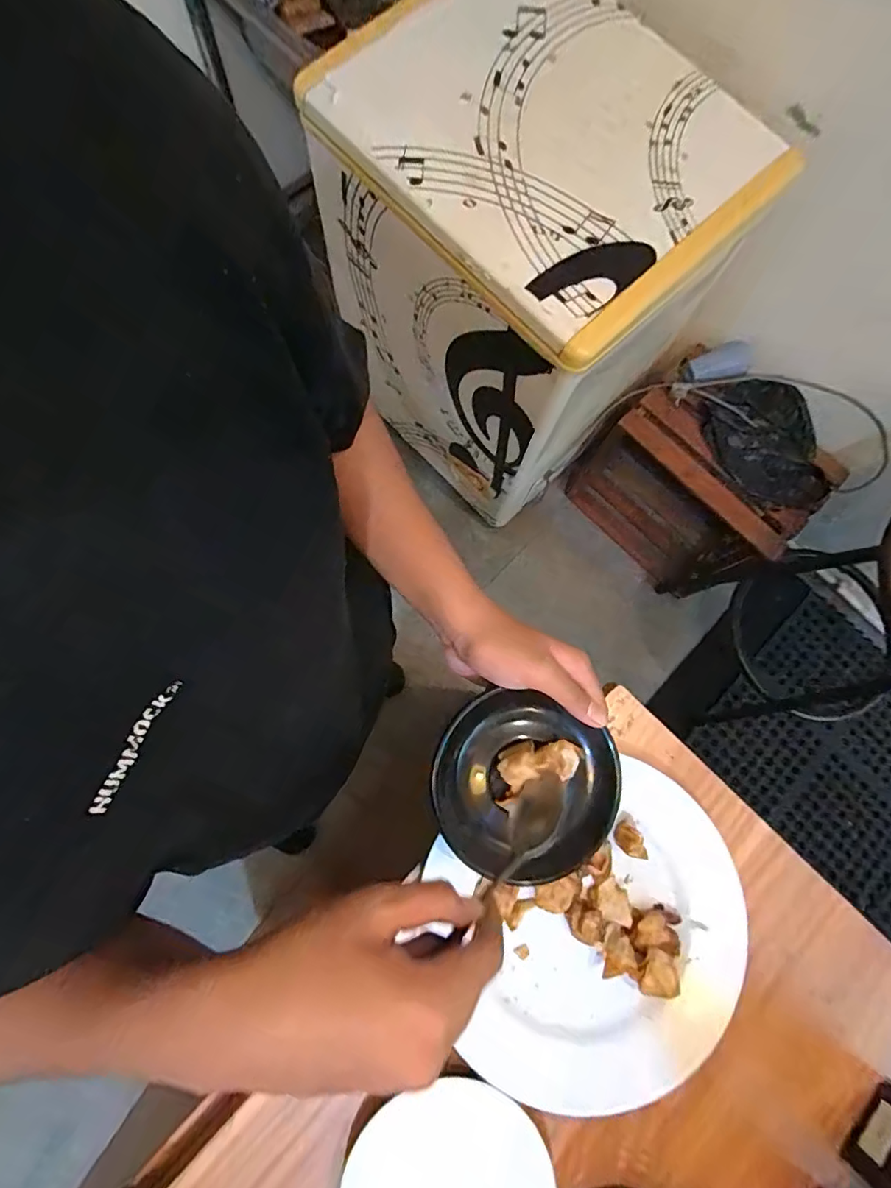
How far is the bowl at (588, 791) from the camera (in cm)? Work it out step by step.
Edge pixels: (522, 691), (522, 887)
Physical size ≈ 14.3 cm
Size in pixels = 887 − 691 = 196 px
Focal length ≈ 520 px
Depth = focal length × physical size ÷ size in pixels = 520 × 14.3 ÷ 196 = 37.9 cm
